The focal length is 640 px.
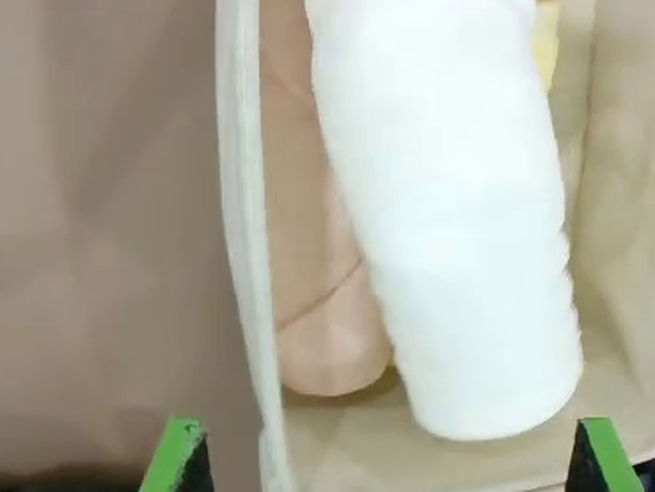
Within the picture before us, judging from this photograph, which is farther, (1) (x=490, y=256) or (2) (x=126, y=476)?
(2) (x=126, y=476)

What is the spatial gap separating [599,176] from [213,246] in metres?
0.227

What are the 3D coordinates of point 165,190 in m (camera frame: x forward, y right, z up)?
(0.347, -0.089, 0.031)

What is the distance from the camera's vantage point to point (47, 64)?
0.311 m

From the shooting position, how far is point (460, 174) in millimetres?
216

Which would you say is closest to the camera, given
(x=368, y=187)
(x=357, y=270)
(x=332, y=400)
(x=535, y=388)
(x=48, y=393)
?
(x=368, y=187)

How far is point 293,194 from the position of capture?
0.283m

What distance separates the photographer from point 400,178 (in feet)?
0.716

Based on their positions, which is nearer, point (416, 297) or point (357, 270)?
point (416, 297)

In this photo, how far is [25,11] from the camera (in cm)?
29.9

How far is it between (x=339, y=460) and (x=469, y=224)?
0.483ft

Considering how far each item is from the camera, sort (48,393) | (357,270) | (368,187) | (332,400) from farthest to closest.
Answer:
(48,393)
(332,400)
(357,270)
(368,187)

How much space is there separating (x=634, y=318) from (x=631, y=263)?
0.104ft

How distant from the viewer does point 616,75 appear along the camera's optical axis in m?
0.325

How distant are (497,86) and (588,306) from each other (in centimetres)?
21.7

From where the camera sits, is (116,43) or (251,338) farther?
(116,43)

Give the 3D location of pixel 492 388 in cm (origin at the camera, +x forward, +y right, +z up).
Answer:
(24.9, 6.6, -5.7)

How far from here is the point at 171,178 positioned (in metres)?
0.345

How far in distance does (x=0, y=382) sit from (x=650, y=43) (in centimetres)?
43.0

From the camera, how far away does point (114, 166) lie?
0.337 m

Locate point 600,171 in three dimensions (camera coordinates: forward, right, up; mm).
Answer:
(349, 158, 45)

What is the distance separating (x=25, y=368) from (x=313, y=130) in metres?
0.241

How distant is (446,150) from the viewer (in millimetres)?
213
